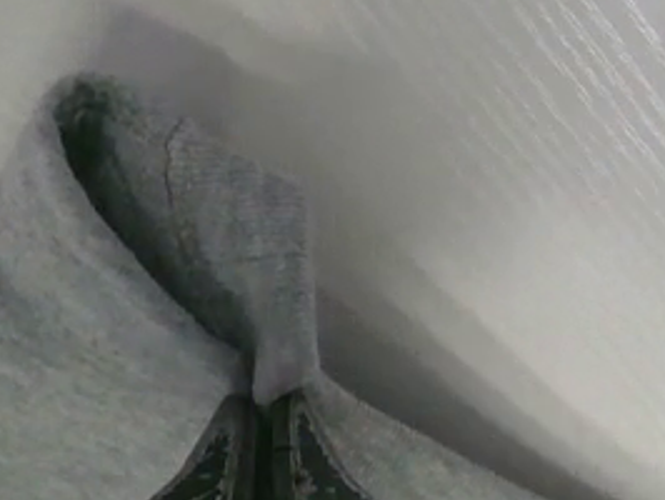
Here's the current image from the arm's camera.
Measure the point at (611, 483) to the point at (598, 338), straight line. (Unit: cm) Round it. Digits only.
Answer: 3
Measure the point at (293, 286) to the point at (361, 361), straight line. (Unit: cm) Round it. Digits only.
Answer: 3
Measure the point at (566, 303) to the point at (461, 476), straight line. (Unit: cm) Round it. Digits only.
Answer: 3
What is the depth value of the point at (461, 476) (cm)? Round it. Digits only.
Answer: 16
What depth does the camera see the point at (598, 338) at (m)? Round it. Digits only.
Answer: 0.16
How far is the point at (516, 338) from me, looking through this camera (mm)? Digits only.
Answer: 166
